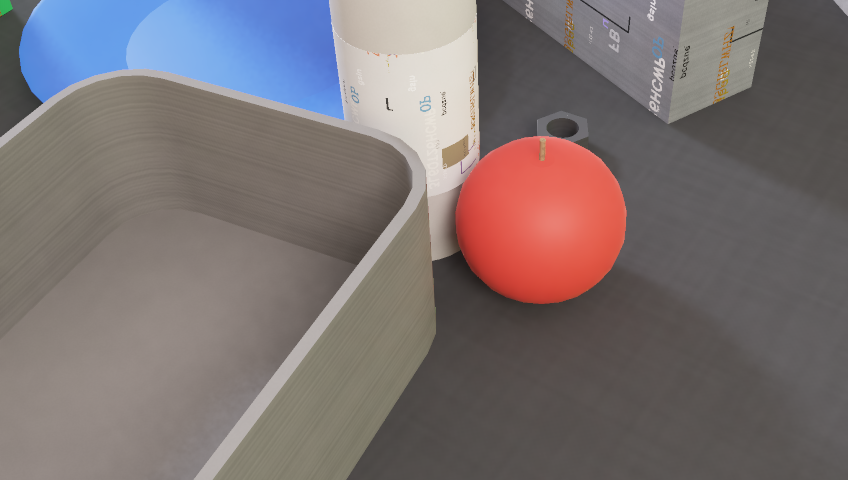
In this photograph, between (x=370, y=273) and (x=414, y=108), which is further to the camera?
(x=414, y=108)

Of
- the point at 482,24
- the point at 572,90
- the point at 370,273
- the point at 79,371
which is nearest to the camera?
the point at 370,273

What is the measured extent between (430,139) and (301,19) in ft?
0.784

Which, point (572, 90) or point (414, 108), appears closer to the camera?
point (414, 108)

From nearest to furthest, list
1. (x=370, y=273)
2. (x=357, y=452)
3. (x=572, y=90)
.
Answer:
1. (x=370, y=273)
2. (x=357, y=452)
3. (x=572, y=90)

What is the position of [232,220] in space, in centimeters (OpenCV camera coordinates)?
(-9.4, -1.0, 49.9)

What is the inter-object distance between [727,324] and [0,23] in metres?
0.493

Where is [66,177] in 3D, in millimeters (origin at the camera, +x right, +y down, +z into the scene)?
(-162, -28, 463)

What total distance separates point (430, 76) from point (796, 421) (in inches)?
7.86

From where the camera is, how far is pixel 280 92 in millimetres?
579

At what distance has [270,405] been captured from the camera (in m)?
0.319

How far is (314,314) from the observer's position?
45.4cm

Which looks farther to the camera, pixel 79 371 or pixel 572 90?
pixel 572 90

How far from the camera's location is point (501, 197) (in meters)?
0.416

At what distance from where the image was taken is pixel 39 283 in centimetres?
46.6

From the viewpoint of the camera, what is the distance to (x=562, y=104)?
563 mm

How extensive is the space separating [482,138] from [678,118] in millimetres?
106

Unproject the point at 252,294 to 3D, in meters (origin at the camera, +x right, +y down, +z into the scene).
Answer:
(-0.078, 0.025, 0.466)

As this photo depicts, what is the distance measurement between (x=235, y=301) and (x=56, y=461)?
0.103 meters

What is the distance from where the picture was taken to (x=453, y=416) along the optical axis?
0.414 meters

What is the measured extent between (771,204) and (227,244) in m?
0.264

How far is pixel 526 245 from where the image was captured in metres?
0.412

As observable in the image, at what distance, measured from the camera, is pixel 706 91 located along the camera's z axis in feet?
1.786
